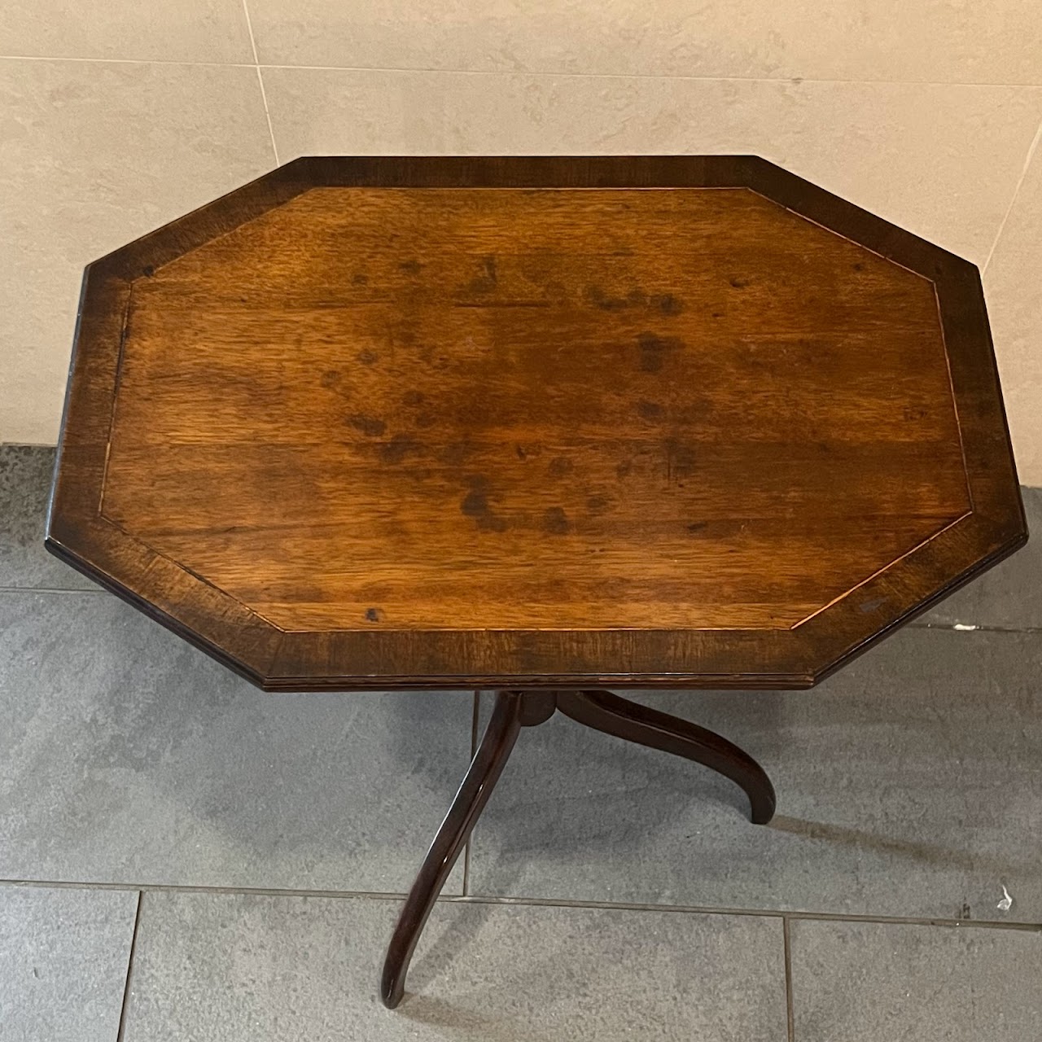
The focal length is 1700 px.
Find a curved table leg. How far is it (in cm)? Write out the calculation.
Position in the image: (453, 838)
Opposite edges: (380, 997), (518, 694)
Size in pixels = sqrt((518 - 380)**2 + (997 - 694)**2) = 333 px
True size ~ 28.6 cm
Distance = focal length * true size / size in pixels = 1700 * 28.6 / 333 = 146.0 cm
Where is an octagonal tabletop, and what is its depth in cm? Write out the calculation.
Position in the image: (529, 426)
Opposite edges: (70, 426), (1004, 426)
Size in pixels = 1004 - 70 = 934 px
True size ~ 66.6 cm
Distance = focal length * true size / size in pixels = 1700 * 66.6 / 934 = 121.2 cm
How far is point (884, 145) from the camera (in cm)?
145.0
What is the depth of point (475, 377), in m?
1.230
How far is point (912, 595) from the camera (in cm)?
114.9
